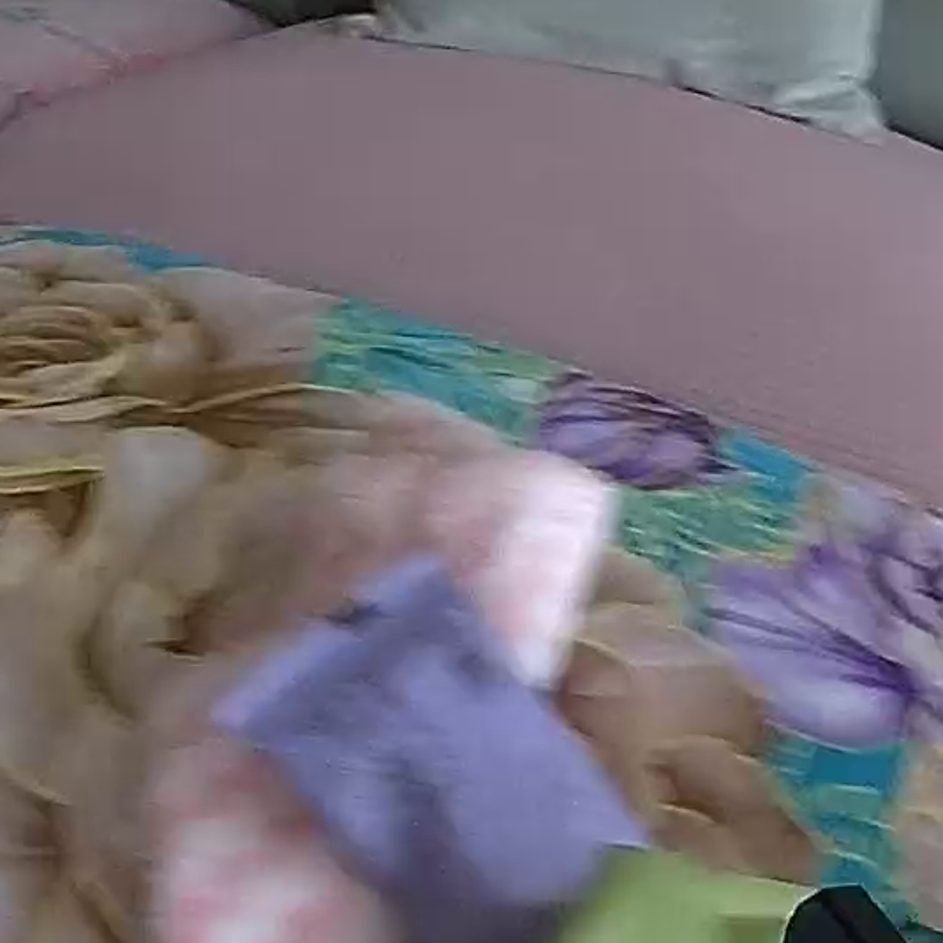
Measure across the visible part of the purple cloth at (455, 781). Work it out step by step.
Real size ~ 5.3 cm
Opposite edges: (350, 868), (548, 705)
Apparent size = sqrt((548 - 350)**2 + (868 - 705)**2) = 256 px
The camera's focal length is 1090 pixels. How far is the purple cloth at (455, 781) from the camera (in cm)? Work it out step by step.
Depth = focal length * real size / apparent size = 1090 * 5.3 / 256 = 22.6 cm
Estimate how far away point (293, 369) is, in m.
0.39
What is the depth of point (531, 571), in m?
0.25
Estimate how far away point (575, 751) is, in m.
0.23
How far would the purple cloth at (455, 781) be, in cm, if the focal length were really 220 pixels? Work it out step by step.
Depth = focal length * real size / apparent size = 220 * 5.3 / 256 = 4.6 cm
